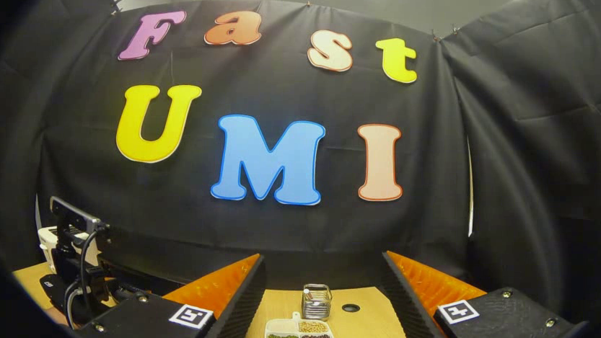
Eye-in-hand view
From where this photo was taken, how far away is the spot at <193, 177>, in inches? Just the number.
25.3
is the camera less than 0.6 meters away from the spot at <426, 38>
no
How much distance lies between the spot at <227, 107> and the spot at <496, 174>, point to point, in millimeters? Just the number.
975
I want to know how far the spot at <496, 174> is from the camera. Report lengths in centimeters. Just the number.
62.8
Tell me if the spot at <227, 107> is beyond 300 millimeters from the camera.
yes
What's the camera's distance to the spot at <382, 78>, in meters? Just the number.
0.769
